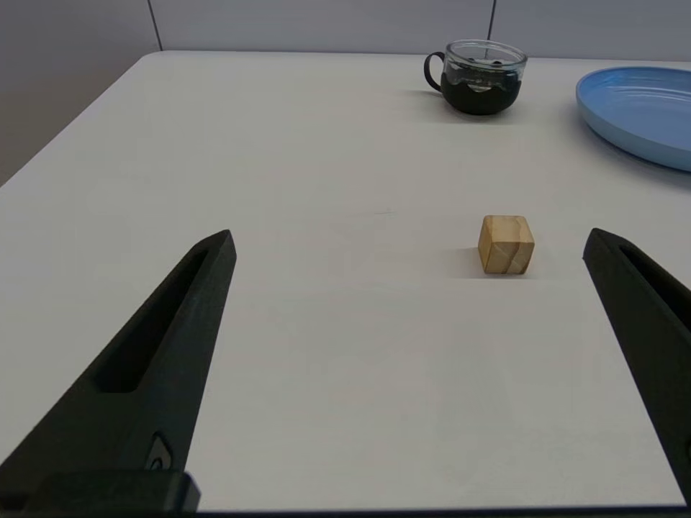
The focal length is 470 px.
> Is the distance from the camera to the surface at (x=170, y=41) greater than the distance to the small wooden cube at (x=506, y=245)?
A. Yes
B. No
A
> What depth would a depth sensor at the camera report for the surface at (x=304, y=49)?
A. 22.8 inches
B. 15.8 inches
A
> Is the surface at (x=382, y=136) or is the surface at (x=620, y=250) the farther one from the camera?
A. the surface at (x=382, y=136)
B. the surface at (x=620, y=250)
A
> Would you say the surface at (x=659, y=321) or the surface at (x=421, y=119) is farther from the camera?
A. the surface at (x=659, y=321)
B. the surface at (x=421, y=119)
B
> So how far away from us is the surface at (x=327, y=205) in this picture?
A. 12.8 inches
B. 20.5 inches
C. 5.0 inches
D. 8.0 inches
A
